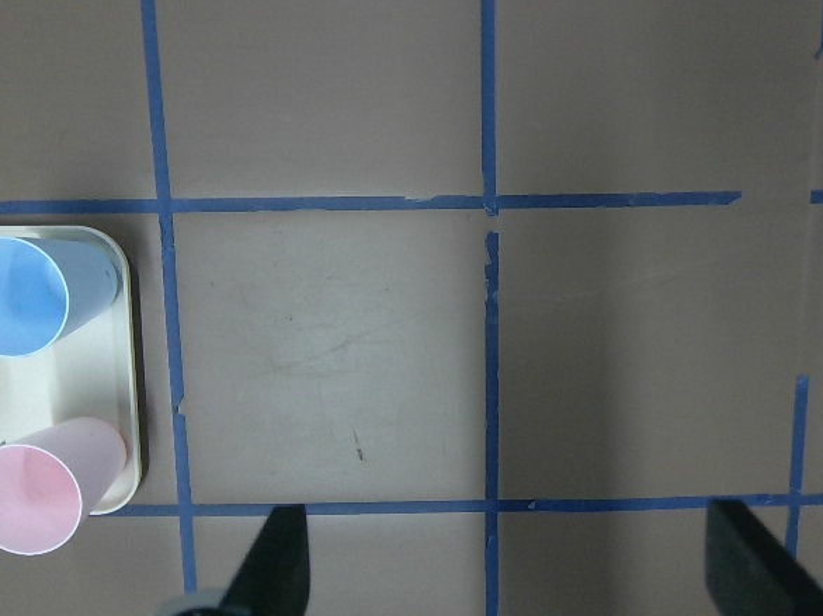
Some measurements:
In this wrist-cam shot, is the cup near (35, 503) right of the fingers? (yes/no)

No

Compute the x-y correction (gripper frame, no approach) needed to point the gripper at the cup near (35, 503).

31.3 cm to the left, 13.4 cm down

